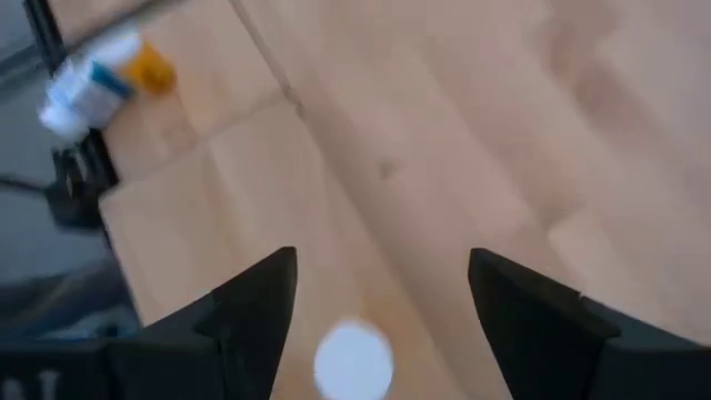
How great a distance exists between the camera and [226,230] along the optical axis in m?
0.29

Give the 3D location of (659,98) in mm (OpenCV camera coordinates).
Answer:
(272, -89, 315)

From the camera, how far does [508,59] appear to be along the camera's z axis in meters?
0.34

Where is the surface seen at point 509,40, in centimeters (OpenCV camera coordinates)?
(15.1, -15.3, 34.5)

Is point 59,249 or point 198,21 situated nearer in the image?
point 198,21

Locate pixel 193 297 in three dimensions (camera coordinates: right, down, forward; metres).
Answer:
(-0.128, 0.079, 0.283)

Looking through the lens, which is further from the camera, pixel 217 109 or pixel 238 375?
pixel 217 109

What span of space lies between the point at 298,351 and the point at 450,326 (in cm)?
12.7

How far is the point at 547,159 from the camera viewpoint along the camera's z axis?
1.039 ft

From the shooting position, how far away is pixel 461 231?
0.31 m

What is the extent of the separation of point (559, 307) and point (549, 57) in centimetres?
34.4

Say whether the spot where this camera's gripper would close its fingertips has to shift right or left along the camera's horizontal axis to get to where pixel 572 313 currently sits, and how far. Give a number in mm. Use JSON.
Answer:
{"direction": "right", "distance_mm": 28}

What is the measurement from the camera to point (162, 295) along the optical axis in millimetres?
286

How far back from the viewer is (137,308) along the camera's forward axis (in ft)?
0.94

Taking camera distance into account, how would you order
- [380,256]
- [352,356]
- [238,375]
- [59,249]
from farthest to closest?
[59,249] → [380,256] → [352,356] → [238,375]

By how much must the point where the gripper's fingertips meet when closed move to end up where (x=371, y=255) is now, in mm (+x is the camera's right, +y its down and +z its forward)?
(3, 25, 164)

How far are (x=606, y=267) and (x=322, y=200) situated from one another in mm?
240

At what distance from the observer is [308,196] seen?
0.29m

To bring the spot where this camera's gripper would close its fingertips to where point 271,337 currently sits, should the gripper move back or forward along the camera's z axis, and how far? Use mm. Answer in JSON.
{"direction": "back", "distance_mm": 27}

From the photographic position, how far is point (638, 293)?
0.28 metres

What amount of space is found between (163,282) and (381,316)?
0.18 metres

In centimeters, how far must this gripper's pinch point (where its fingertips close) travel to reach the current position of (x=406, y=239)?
21.3

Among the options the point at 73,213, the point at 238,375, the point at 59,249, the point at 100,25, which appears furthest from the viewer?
the point at 59,249

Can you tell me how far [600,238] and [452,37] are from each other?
0.752ft

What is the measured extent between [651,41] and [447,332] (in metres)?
0.33

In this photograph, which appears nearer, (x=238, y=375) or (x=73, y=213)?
(x=238, y=375)

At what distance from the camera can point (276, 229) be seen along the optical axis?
288 mm
